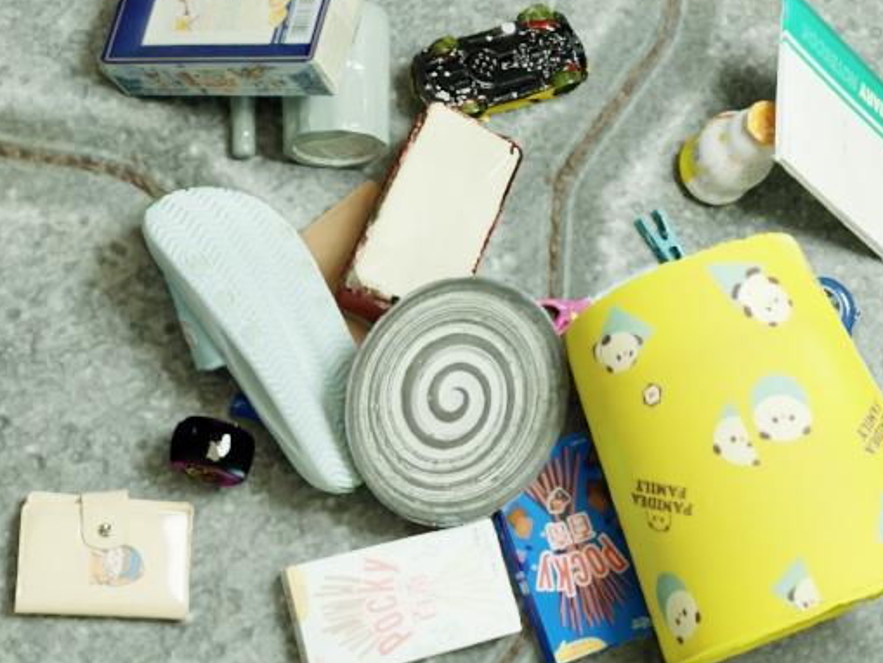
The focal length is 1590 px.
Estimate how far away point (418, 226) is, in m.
1.117
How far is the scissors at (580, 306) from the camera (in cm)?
122.6
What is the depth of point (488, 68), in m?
1.215
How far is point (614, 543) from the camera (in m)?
1.183
